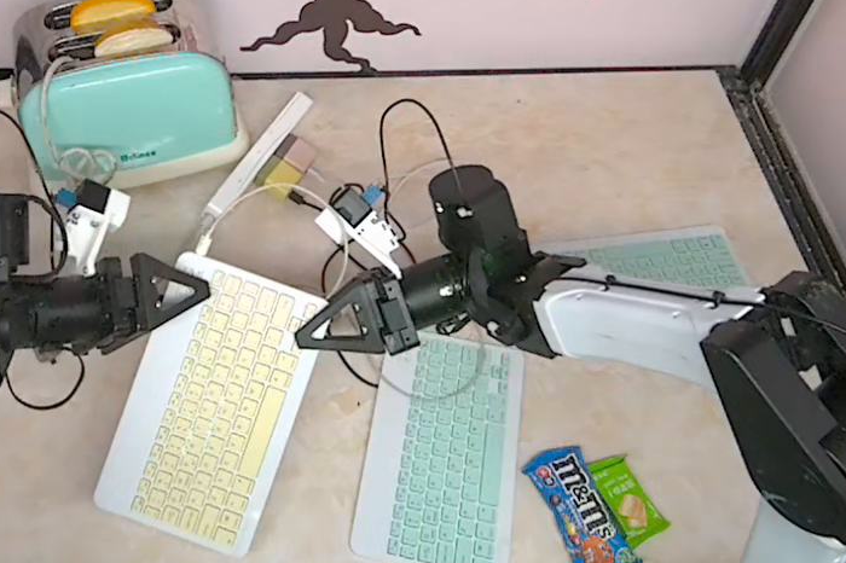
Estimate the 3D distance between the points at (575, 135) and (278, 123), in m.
0.398
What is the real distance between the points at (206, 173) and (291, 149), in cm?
11.3
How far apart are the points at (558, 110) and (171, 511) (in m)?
0.731
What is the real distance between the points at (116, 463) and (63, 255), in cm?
20.7
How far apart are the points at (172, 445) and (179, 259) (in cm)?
16.9
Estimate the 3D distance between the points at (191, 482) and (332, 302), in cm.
20.9
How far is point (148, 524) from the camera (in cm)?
79.5
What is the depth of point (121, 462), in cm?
79.6
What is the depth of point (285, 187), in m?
1.087
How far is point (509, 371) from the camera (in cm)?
94.1
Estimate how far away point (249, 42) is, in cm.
124.8
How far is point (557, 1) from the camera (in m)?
1.187
